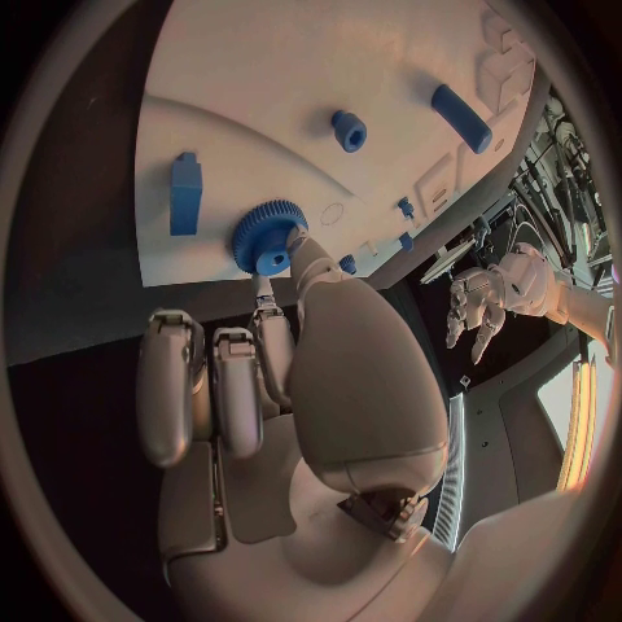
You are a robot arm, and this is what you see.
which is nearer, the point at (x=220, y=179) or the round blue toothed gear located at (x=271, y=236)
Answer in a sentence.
When the point at (x=220, y=179) and the round blue toothed gear located at (x=271, y=236) are compared by distance to the camera, the closer is the point at (x=220, y=179).
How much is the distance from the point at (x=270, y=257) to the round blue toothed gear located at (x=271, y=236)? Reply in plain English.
Straight-line distance, the point at (x=270, y=257) to the round blue toothed gear located at (x=271, y=236): 12 millimeters.
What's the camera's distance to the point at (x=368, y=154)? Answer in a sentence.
The estimated depth of the point at (x=368, y=154) from the camera is 90 millimeters.
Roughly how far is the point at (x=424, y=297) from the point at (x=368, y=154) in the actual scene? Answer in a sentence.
The straight-line distance between the point at (x=424, y=297) and the point at (x=368, y=154) is 2370 millimeters.
